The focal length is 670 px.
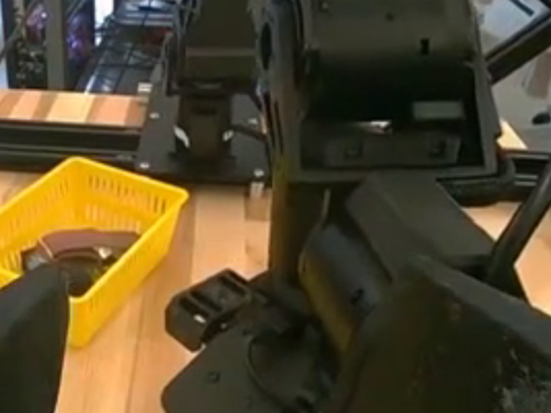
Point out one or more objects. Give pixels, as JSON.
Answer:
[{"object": "yellow bin", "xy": [75, 230]}]

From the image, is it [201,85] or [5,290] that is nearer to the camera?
[5,290]

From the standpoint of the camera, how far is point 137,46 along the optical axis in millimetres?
2705

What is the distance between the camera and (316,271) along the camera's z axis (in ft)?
0.763

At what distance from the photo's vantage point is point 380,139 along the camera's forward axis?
0.239 meters

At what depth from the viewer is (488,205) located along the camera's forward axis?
654 mm

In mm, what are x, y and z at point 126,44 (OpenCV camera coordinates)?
(-623, -679, 2714)

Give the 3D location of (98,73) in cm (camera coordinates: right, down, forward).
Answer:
(-68.2, -51.2, 248.2)

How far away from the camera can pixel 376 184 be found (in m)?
0.227

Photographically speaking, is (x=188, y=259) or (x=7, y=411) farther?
(x=188, y=259)

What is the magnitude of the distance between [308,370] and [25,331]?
216mm

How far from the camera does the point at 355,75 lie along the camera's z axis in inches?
9.05

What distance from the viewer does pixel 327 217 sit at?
9.37 inches

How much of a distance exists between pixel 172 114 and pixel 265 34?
0.472m

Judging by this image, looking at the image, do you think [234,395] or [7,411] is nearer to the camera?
[7,411]

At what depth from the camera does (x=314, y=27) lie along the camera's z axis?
0.742ft

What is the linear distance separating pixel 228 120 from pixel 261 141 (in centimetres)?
5.2

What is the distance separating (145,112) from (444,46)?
55.8 centimetres
